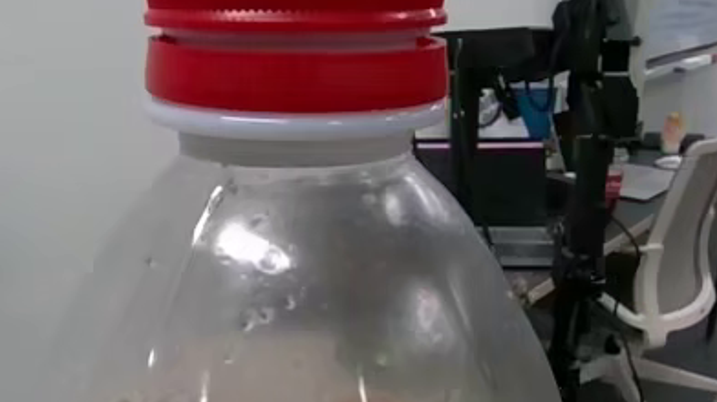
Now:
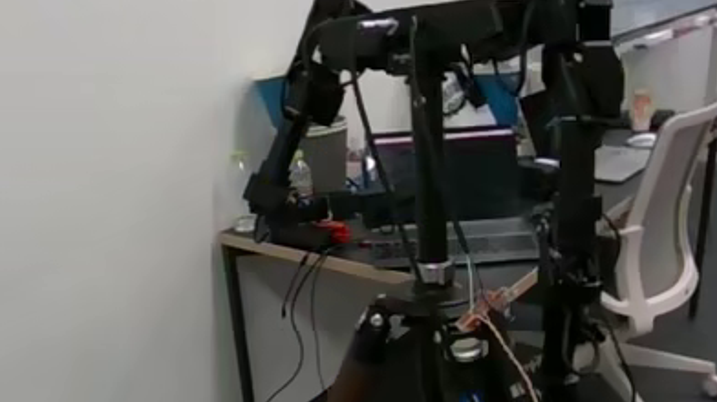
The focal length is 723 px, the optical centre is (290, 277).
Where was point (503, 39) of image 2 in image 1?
[535, 64]
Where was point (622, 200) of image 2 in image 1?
[645, 218]
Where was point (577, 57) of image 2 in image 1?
[598, 84]
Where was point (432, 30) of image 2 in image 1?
[474, 52]
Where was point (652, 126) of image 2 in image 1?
[680, 149]
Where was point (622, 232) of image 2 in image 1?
[642, 249]
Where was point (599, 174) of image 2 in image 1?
[624, 191]
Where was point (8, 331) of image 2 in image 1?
[58, 299]
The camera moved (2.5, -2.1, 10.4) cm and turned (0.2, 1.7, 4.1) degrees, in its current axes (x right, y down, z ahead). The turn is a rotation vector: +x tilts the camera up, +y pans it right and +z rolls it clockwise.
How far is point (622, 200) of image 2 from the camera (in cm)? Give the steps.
Same point in image 1: (645, 218)
Lens distortion: small
Without the rotation = (645, 218) rotated by (-0.2, -1.7, -4.1) degrees = (614, 197)
Parallax in x = 614 - 622 = -8 px, too small to triangulate
Depth by eye: about 183.3 cm
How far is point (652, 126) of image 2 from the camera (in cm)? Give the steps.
Same point in image 1: (680, 149)
Lens distortion: small
Without the rotation = (680, 149) rotated by (-0.2, -1.7, -4.1) degrees = (643, 127)
Parallax in x = 643 - 652 = -9 px, too small to triangulate
Depth by eye: about 256.8 cm
